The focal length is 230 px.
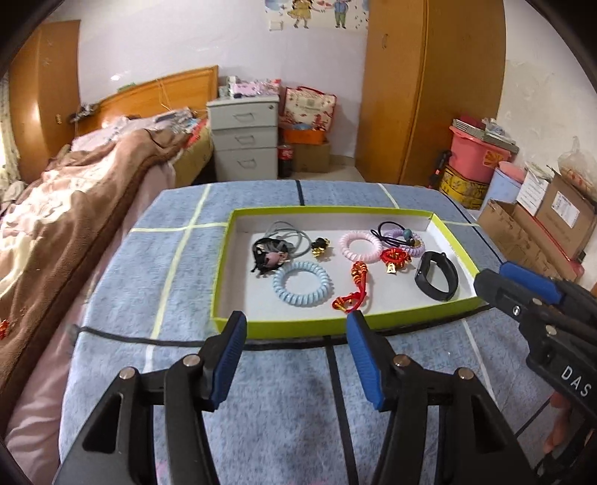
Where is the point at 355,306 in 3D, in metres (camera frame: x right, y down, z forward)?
(0.053, 0.044, 0.194)

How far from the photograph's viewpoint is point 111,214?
1.457ft

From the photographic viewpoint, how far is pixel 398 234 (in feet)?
0.933

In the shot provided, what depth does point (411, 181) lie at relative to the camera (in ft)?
3.339

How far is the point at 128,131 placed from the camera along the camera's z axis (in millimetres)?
1013

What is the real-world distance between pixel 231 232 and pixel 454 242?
276mm

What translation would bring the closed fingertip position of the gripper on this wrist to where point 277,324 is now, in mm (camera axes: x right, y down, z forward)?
(-13, 13, 29)

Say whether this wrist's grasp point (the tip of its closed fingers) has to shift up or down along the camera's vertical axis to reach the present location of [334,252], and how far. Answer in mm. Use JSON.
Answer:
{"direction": "up", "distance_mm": 39}

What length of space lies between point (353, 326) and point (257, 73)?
177.0 centimetres

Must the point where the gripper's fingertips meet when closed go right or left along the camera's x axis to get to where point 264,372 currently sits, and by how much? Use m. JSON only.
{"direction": "left", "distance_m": 0.024}

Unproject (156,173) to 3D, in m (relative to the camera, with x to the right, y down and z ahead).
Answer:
(-0.464, -0.279, 0.629)

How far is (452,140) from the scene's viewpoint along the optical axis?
2.693ft

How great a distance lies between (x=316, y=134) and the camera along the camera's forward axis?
1.396 meters

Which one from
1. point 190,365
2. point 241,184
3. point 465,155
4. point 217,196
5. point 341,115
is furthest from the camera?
point 341,115

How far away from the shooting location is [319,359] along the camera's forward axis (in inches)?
6.73

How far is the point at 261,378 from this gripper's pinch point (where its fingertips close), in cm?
6.8

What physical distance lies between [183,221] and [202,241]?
0.063 m

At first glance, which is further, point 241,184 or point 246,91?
point 246,91

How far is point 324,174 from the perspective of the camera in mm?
1596

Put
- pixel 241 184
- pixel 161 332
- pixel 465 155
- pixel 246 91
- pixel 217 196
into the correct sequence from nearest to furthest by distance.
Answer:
pixel 161 332
pixel 217 196
pixel 241 184
pixel 465 155
pixel 246 91

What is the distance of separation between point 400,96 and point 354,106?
2.258 feet

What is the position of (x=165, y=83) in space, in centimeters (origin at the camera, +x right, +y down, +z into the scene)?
(-93.7, -125.1, 109.0)

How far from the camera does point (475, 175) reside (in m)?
0.765

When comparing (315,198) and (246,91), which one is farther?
(246,91)

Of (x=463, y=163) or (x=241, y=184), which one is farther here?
(x=463, y=163)

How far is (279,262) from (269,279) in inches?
0.79

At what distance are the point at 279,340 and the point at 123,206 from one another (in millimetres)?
575
